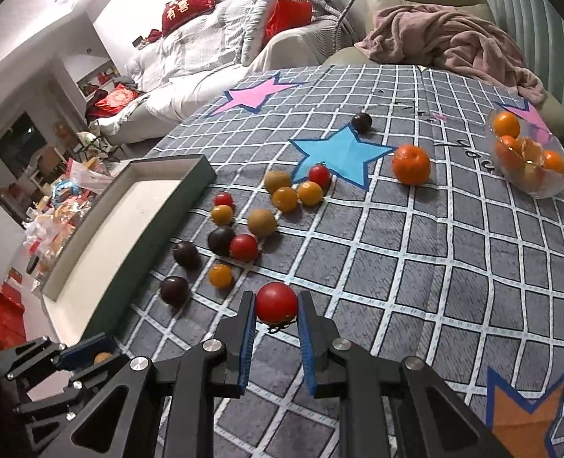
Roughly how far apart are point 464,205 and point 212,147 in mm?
349

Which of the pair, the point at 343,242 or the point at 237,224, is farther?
the point at 237,224

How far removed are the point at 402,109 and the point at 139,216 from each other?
1.336 feet

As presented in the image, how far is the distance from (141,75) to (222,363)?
303.6 cm

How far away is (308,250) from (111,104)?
2.804 m

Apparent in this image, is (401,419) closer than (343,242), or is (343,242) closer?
(401,419)

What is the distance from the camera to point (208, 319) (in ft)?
0.586

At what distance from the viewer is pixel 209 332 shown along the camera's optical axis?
0.563ft

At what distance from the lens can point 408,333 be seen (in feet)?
0.432

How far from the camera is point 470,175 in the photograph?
193mm

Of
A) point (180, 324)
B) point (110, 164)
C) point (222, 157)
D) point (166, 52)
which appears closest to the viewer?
point (180, 324)

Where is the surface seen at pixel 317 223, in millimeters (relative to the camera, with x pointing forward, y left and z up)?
(208, -31, 4)

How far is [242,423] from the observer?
121mm

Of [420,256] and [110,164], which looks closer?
[420,256]

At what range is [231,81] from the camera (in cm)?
102.8

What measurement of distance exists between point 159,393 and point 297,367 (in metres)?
0.101

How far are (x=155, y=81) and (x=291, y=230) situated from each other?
2591 mm

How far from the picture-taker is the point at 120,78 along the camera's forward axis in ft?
6.694

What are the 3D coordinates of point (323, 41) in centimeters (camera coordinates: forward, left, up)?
(79.7, -18.5, 80.6)

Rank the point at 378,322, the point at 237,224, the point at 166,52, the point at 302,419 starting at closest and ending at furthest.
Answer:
the point at 302,419 < the point at 378,322 < the point at 237,224 < the point at 166,52

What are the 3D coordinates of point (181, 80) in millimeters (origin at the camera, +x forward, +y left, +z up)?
(1410, 717, 1092)

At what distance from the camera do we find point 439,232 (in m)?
0.167

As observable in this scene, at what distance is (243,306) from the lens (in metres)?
0.104
